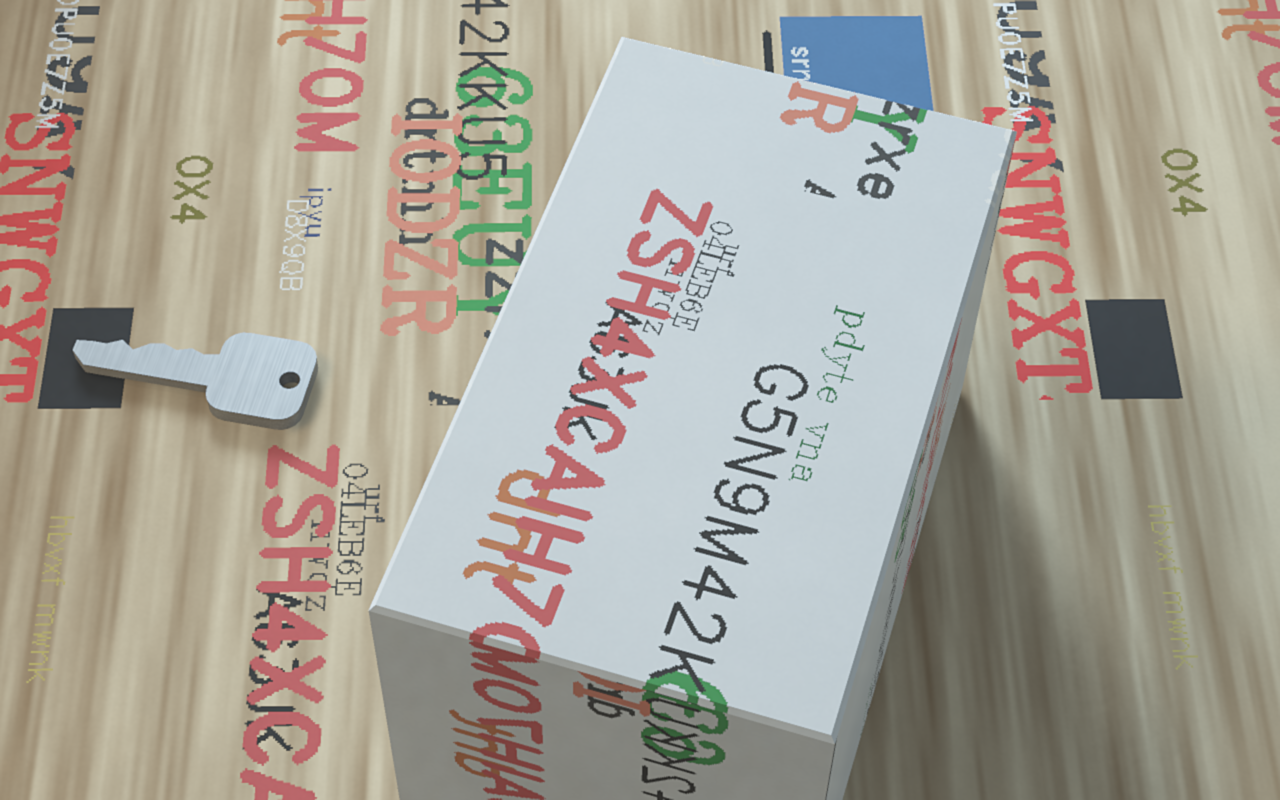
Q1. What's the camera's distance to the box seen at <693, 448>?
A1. ~13.6 inches

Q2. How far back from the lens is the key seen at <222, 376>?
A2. ~17.2 inches

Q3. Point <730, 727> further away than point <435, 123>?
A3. no

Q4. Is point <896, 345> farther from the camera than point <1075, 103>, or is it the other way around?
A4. point <1075, 103>

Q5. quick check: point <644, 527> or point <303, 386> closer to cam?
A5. point <644, 527>

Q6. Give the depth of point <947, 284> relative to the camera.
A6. ~14.3 inches

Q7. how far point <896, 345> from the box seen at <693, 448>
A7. ~1.4 inches

